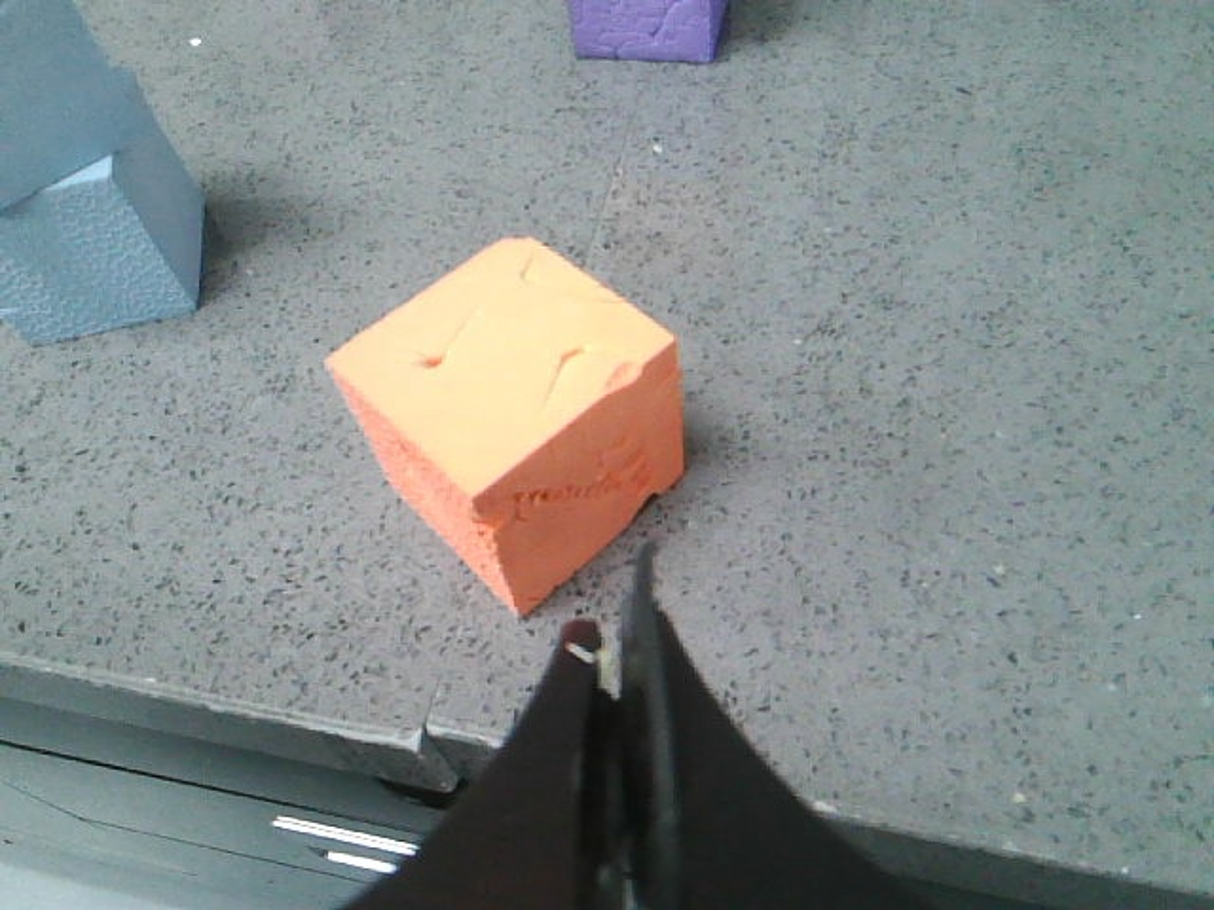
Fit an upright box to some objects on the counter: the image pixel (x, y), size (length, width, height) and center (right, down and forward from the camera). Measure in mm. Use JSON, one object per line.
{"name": "orange foam block", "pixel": [524, 408], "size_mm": [64, 60, 60], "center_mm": [-23, -6, 244]}

